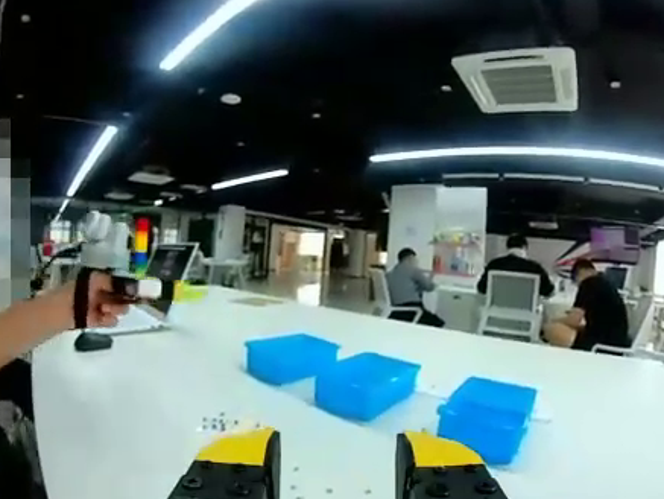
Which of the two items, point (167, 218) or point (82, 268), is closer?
point (82, 268)

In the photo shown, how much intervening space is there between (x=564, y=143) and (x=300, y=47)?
3.036 metres

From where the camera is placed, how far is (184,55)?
2.118 m

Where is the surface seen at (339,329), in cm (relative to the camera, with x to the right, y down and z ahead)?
(2.5, 25.9, 102.2)

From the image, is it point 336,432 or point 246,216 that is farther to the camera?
point 246,216

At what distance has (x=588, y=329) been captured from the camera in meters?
1.514

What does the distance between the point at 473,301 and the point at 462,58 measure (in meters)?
2.304

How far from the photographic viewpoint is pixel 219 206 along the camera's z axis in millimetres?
5158

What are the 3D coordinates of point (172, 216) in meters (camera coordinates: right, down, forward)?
(-2.841, -0.638, 5.241)

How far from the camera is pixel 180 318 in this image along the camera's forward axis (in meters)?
0.975

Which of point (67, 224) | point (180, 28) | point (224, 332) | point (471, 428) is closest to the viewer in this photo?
point (471, 428)

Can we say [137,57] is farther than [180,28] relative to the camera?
Yes

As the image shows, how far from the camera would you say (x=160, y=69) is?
8.079 feet

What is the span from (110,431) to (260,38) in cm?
273.1

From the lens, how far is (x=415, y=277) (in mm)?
3146

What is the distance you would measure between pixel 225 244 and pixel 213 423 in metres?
4.804

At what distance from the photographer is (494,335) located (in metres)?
2.358

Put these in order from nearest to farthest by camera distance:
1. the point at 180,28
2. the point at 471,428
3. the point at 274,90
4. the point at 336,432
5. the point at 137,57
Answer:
1. the point at 471,428
2. the point at 336,432
3. the point at 180,28
4. the point at 137,57
5. the point at 274,90

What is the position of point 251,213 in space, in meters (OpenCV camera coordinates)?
(-1.281, -0.584, 5.018)

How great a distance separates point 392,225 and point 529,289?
2.759m

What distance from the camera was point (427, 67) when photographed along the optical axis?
2.311 meters

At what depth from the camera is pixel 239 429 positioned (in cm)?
36.5

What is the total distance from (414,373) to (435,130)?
347.8cm
